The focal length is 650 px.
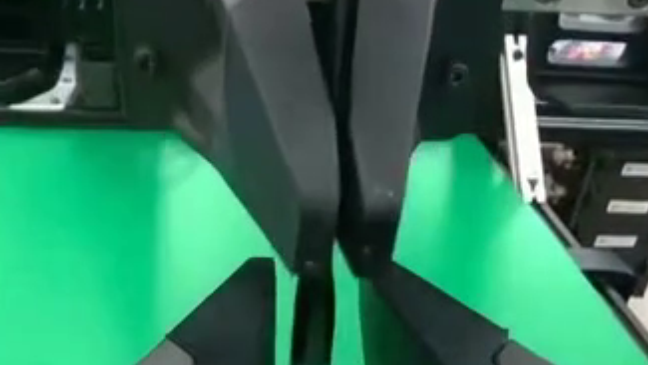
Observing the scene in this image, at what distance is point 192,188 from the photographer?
0.507 metres

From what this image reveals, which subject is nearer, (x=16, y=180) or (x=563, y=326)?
(x=563, y=326)

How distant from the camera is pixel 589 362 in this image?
1.257ft

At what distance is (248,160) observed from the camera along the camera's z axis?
87 mm

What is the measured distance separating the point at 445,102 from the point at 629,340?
1.076 ft

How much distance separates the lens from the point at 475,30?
12.9cm

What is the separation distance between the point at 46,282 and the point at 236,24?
1.156ft

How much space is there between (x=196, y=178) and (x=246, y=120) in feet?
1.454

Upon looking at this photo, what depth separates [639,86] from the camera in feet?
0.523

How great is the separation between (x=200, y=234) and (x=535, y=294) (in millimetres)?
228

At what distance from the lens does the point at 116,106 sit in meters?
0.582

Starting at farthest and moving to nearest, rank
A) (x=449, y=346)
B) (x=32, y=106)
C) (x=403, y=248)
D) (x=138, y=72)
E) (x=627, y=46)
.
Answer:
(x=32, y=106) → (x=403, y=248) → (x=627, y=46) → (x=138, y=72) → (x=449, y=346)

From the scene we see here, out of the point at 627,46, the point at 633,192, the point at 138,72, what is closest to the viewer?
the point at 138,72

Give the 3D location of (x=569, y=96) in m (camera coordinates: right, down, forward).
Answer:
(0.058, -0.020, 0.159)

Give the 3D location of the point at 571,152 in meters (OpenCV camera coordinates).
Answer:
(0.246, -0.030, 0.673)

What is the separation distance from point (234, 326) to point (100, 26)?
9.1 centimetres

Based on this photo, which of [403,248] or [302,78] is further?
[403,248]

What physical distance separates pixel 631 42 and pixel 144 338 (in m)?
0.291

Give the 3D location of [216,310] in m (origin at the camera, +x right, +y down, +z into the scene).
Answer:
(-0.014, 0.016, 0.082)

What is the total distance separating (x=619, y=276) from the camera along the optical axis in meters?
0.464

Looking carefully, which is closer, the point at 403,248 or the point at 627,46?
the point at 627,46

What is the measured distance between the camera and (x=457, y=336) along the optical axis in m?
0.077

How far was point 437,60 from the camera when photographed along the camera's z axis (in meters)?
0.131
